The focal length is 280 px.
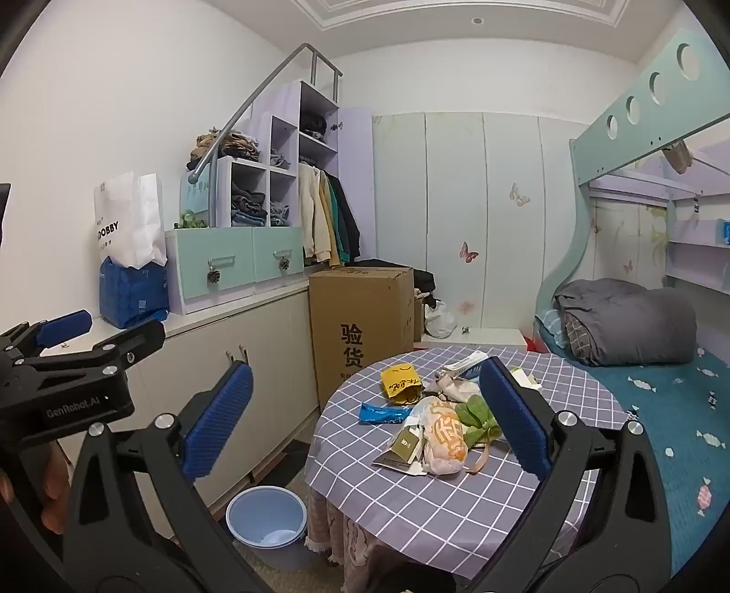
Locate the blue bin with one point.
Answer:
(266, 517)

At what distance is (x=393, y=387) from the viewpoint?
474mm

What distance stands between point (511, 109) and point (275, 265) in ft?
5.876

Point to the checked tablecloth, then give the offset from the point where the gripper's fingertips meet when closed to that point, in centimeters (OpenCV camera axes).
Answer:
(438, 502), offset (8.3, 21.9, 11.3)

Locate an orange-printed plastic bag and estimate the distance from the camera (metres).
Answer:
(444, 438), 0.303 metres

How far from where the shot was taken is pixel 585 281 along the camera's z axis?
1348 millimetres

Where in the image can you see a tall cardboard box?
[361, 319]

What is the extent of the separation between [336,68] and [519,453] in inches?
99.41

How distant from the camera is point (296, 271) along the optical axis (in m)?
1.418

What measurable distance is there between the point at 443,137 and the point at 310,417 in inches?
75.65

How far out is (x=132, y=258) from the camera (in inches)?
24.76

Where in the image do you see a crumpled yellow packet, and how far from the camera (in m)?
[399,386], 0.467 m

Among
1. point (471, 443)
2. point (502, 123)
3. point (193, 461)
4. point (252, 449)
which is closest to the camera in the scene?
point (193, 461)

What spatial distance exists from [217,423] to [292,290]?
3.963 feet

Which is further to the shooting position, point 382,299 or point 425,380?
point 382,299

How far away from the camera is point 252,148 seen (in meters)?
1.099

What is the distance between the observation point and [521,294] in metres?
1.643

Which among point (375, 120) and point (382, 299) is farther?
point (375, 120)

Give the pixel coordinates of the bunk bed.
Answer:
(662, 402)

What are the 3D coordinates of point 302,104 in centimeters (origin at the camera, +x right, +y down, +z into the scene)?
(-42.6, -119.1, 159.3)

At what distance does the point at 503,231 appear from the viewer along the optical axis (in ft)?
5.356

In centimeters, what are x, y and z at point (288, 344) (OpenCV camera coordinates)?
(-35.0, 28.7, 122.2)

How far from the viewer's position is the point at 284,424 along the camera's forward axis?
3.878 feet
